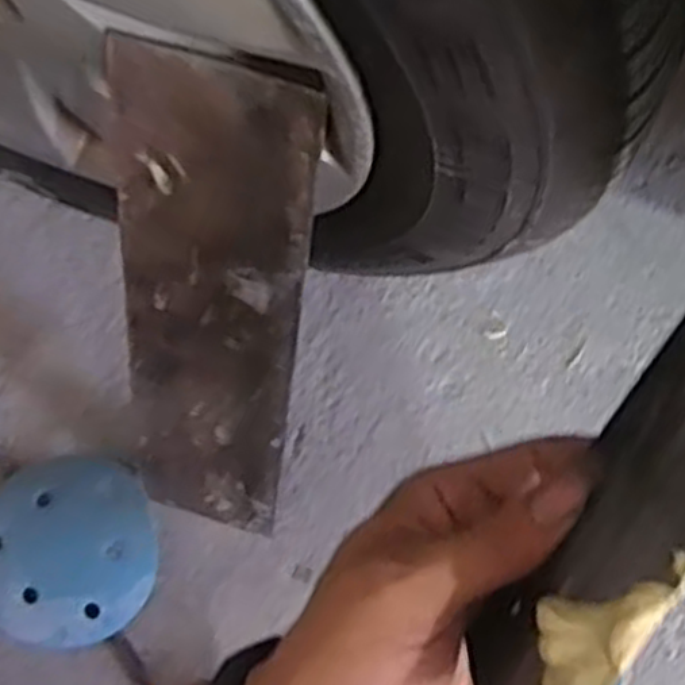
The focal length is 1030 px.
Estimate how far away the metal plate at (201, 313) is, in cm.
50.5
